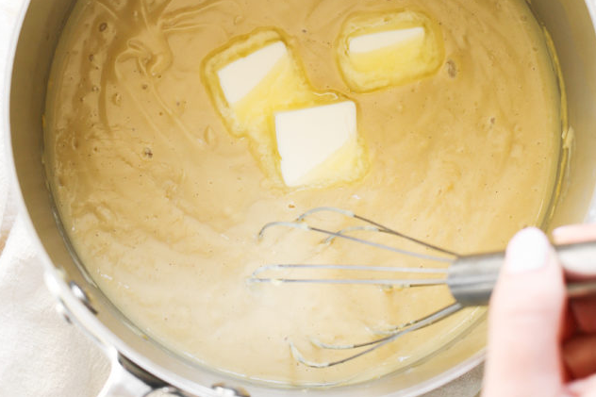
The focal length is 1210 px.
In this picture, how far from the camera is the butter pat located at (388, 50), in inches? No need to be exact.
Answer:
approx. 18 in
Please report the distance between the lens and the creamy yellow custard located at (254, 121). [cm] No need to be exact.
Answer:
approx. 47 cm
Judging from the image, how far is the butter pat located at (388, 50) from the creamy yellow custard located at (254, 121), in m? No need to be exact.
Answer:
approx. 0.06 m
